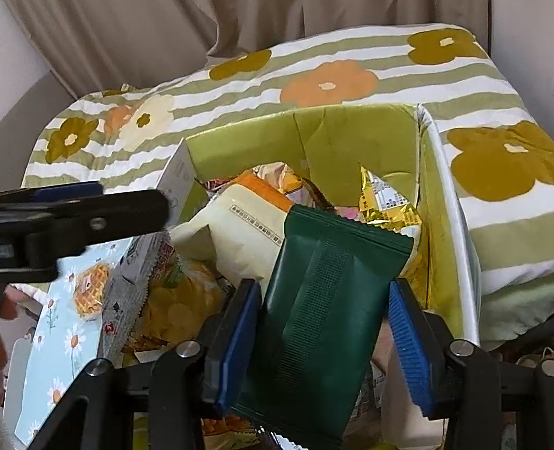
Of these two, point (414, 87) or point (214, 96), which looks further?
point (214, 96)

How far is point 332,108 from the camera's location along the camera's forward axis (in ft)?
0.931

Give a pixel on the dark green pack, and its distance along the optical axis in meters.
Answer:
[321,320], 0.108 meters

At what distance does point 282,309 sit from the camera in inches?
4.34

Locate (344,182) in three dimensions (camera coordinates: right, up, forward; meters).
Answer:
(0.072, 0.046, 0.333)

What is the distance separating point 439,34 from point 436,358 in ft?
3.674

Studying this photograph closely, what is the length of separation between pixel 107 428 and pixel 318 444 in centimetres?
7.4

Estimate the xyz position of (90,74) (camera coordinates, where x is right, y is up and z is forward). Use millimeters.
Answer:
(-1065, 796, 1404)

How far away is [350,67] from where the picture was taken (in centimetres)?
86.3

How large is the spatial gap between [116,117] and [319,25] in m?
0.986

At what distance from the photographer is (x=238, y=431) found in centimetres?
19.5

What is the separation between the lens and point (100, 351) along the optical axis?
19.4 centimetres

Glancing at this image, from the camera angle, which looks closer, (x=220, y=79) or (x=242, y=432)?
(x=242, y=432)

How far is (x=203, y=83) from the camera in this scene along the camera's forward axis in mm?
1125

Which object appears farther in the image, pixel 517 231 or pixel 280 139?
pixel 517 231

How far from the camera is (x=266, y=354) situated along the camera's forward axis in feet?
0.348

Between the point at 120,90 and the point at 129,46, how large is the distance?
292mm

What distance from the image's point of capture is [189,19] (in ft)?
3.925
